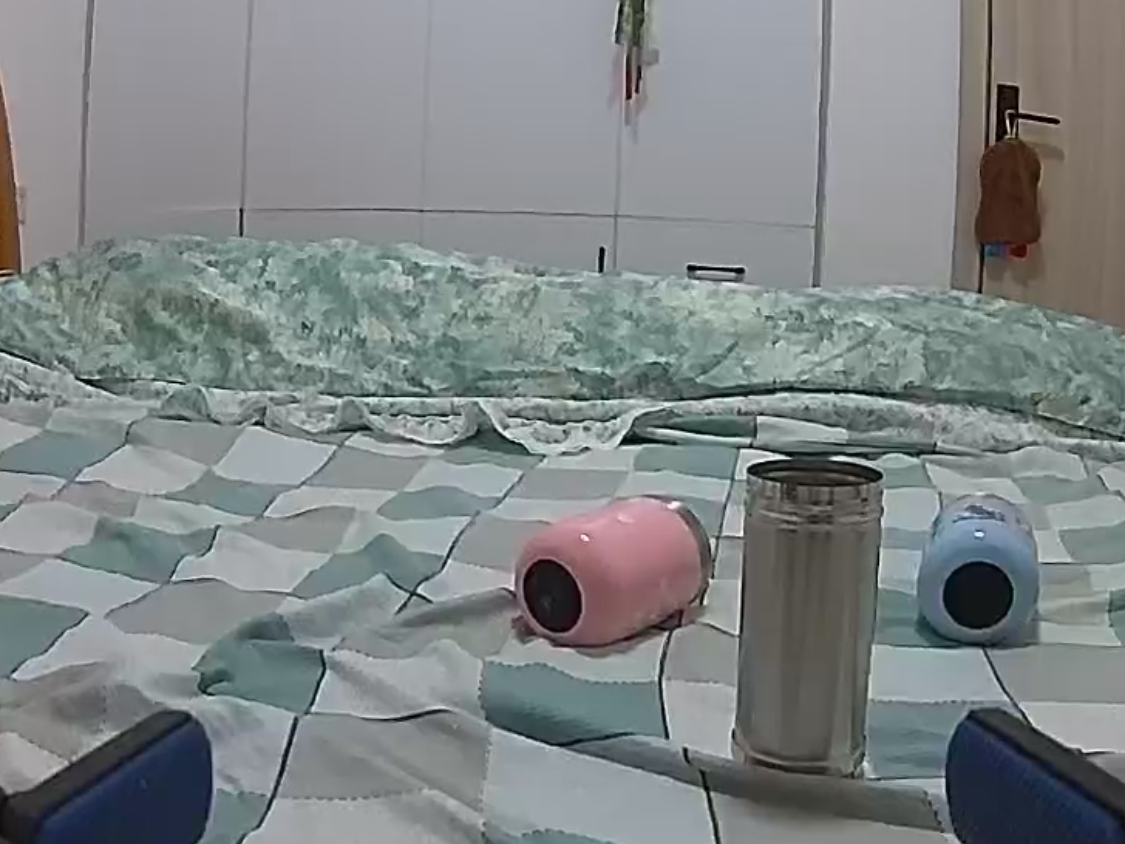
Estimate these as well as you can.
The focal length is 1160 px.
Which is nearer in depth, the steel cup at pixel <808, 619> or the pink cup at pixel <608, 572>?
The steel cup.
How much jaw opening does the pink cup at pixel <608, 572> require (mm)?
80 millimeters.
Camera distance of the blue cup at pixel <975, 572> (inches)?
27.5 inches.
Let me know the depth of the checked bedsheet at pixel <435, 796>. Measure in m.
0.455 meters.
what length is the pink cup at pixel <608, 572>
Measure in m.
0.124 meters.
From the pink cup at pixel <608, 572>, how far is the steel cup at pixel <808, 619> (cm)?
18.2 centimeters.
